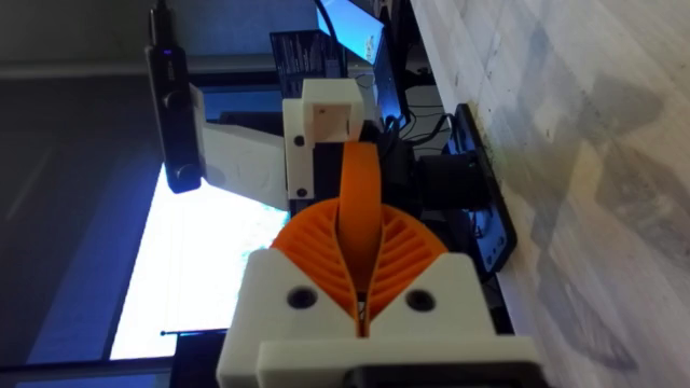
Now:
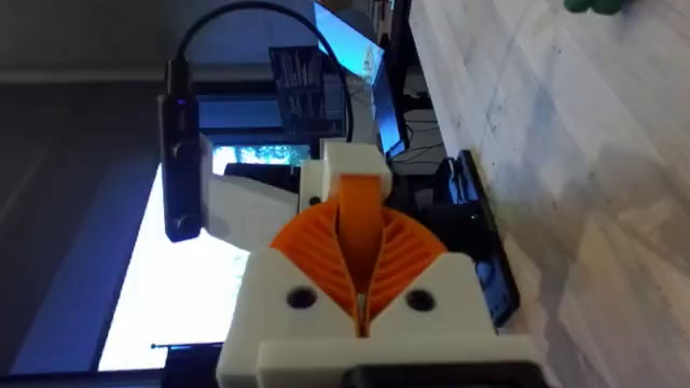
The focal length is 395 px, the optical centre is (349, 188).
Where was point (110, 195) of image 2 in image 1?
[117, 187]
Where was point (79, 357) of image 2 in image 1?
[91, 346]
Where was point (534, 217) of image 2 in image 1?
[530, 153]
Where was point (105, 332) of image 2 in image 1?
[115, 323]
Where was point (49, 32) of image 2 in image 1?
[51, 28]
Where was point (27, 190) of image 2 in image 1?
[35, 184]
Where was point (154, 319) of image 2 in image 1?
[164, 307]
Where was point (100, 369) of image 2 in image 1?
[112, 357]
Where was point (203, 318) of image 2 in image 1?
[211, 305]
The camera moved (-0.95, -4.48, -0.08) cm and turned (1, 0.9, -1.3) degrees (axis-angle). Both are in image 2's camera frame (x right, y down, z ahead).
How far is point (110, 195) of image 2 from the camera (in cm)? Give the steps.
Same point in image 1: (117, 187)
Lens distortion: small
Without the rotation = (117, 187) rotated by (-1, -0.9, 1.3) degrees = (109, 189)
Parallax in y = 189 - 195 = -6 px, too small to triangulate
Estimated depth: about 289.0 cm
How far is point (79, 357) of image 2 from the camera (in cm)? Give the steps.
Same point in image 1: (91, 346)
Lens distortion: small
Without the rotation = (91, 346) rotated by (-1, -0.9, 1.3) degrees = (76, 350)
Parallax in y = 350 - 357 = -7 px, too small to triangulate
Estimated depth: about 215.1 cm
